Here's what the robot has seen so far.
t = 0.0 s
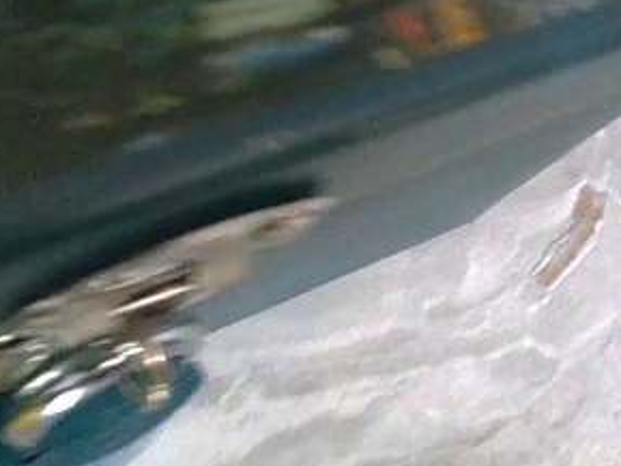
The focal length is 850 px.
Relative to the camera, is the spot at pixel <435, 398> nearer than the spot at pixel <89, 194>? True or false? false
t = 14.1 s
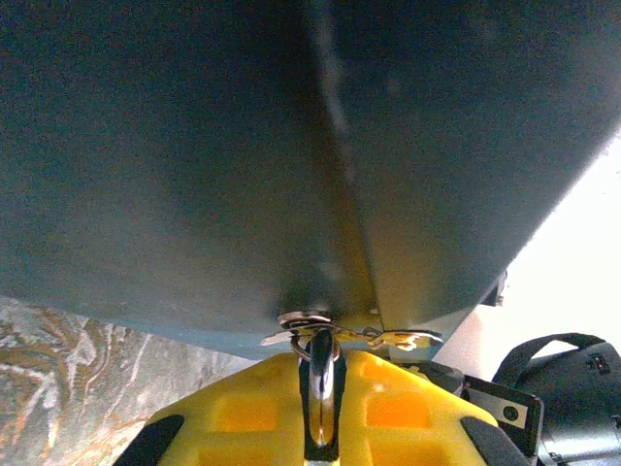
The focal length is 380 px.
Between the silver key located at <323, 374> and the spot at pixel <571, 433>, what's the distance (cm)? 20.0
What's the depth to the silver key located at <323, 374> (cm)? 7.6
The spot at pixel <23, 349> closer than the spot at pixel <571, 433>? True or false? true
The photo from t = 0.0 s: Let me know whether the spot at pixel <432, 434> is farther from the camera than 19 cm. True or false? false
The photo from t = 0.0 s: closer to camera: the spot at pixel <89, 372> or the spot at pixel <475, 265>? spot at pixel <89, 372>
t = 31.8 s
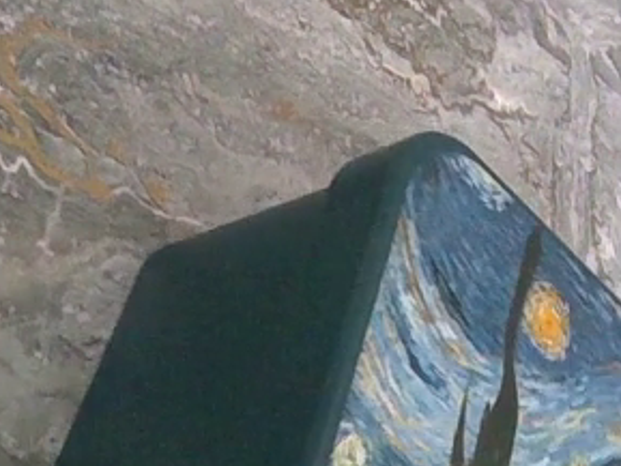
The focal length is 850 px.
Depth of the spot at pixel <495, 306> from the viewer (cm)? 13.3
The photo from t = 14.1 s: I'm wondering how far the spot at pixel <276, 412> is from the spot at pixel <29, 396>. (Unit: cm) 5.5
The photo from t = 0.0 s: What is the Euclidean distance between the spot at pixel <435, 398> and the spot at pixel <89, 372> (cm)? 6.4
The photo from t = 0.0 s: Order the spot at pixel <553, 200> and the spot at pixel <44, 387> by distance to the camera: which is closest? spot at pixel <44, 387>
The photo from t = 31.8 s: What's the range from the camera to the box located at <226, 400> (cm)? 12.2
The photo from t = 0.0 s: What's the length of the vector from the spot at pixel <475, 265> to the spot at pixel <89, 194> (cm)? 10.2
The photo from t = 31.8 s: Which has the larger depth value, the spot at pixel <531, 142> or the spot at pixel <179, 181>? spot at pixel <531, 142>
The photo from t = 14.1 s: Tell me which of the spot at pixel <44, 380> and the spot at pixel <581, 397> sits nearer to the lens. spot at pixel <44, 380>
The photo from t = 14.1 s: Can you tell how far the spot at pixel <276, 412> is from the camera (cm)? 6.7
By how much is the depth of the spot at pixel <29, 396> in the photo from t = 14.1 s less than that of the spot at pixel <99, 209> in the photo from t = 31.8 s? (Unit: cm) 9.6
